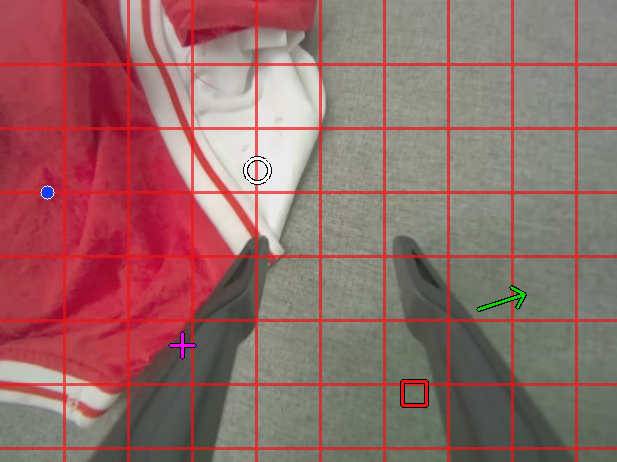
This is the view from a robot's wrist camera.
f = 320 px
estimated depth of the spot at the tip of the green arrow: 10.8 centimetres.
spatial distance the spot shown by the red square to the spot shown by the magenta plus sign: 8.2 centimetres.
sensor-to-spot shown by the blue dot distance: 13.8 centimetres.
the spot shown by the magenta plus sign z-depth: 6.9 centimetres.
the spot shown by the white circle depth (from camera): 14.1 centimetres.
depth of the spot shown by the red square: 10.7 centimetres.
